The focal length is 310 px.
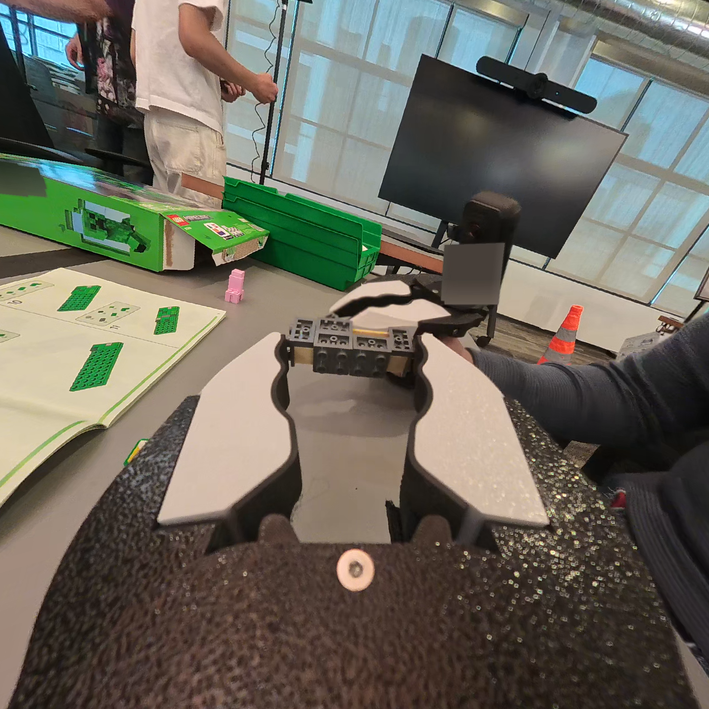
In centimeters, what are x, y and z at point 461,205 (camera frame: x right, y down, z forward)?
(89.2, -124.0, 257.0)

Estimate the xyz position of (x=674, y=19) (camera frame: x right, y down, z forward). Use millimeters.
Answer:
(2486, -2598, 2420)

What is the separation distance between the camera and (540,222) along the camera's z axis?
2.601 metres

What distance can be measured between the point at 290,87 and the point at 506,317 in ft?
12.427

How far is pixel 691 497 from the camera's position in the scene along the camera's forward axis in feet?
0.761

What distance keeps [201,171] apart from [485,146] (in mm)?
2211

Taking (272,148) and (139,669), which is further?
(272,148)

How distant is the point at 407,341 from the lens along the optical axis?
13.2 centimetres

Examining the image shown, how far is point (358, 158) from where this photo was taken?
3.686 metres

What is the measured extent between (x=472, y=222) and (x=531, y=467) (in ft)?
0.804

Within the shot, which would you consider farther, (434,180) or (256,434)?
(434,180)

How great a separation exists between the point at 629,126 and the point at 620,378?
15.266 feet

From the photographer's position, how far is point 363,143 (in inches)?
142.65

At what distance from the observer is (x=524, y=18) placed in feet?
9.849

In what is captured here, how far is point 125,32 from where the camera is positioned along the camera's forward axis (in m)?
1.152

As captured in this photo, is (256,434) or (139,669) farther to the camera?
(256,434)

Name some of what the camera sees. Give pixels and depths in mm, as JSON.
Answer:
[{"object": "silver duct", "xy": [635, 11], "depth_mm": 2433}, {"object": "large dark screen", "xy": [496, 149], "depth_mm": 2403}, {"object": "orange traffic cone", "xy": [564, 335], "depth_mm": 1502}, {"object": "grey desk", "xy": [34, 517], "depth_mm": 133}]

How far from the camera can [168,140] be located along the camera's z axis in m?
1.108
